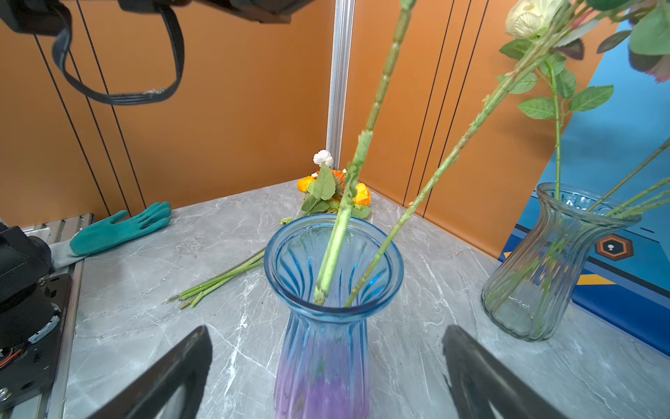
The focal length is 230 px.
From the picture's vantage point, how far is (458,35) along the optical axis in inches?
20.73

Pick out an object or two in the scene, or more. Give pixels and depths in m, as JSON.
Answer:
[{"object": "green glove", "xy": [123, 227], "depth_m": 0.508}]

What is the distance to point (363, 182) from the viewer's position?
87.5 cm

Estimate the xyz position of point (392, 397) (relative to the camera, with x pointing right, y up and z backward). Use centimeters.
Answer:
(8.1, -22.7, -29.5)

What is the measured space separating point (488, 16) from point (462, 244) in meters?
0.460

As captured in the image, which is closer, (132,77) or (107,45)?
(107,45)

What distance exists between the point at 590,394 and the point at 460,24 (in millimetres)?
644

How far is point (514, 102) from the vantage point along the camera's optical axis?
48.1 centimetres

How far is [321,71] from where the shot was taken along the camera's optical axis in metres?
0.780

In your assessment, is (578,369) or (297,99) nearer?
(578,369)

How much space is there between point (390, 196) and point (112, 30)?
0.779 m

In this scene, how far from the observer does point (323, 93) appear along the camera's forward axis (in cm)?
81.8

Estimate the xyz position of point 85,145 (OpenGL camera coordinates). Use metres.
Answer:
(-0.535, 0.121, -0.517)

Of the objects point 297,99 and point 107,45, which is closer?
point 107,45

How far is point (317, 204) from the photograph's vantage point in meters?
0.605

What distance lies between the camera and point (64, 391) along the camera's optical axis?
0.899ft

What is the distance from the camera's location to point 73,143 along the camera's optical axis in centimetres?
50.4

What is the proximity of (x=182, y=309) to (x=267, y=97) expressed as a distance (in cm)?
57.0
